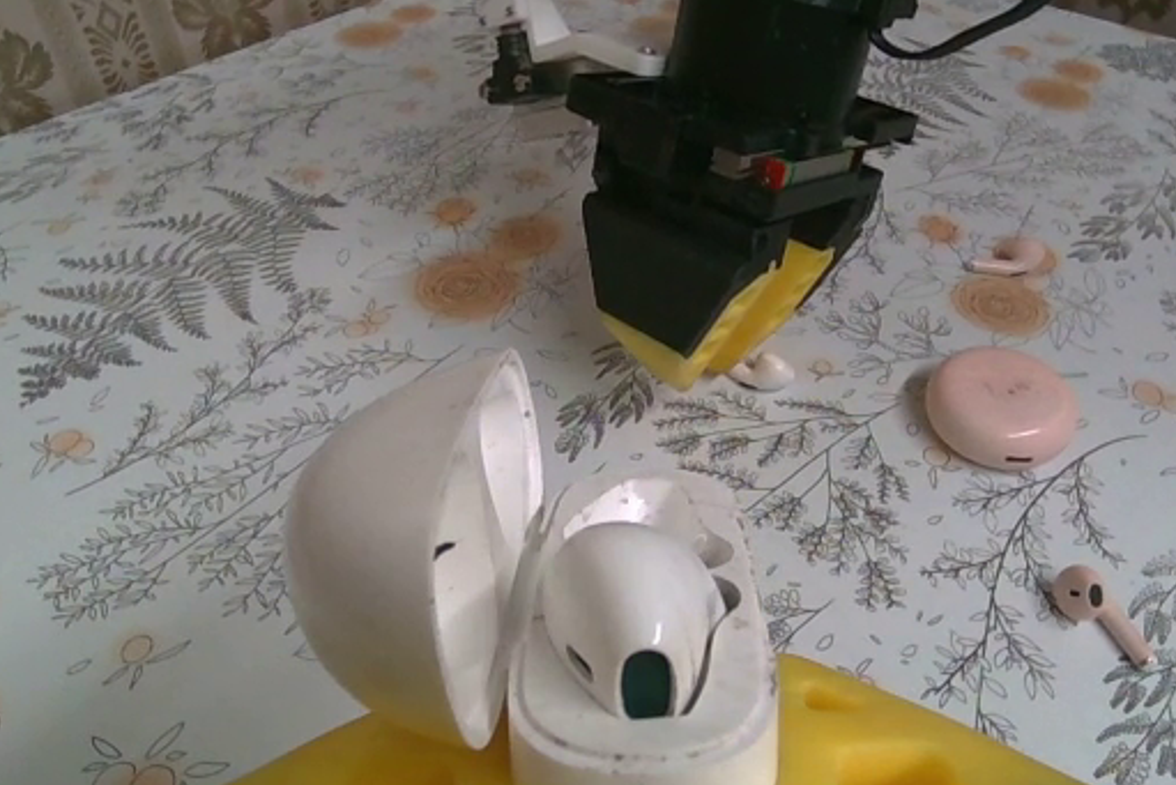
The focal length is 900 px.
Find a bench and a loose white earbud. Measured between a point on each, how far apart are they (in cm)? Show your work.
Bench: at (228, 286), depth ≈ 36.6 cm
Loose white earbud: at (765, 371), depth ≈ 32.3 cm
Offset in the image plane ≈ 21.6 cm
Depth offset = 36.6 − 32.3 = 4.3 cm
Total distance = √(offset in the image plane² + depth offset²) = √(21.6² + 4.3²) = 22.0 cm
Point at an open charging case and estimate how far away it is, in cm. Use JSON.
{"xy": [574, 723], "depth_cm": 6.1}
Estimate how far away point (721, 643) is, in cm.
6.8
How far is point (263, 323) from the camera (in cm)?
35.0
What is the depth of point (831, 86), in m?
0.247
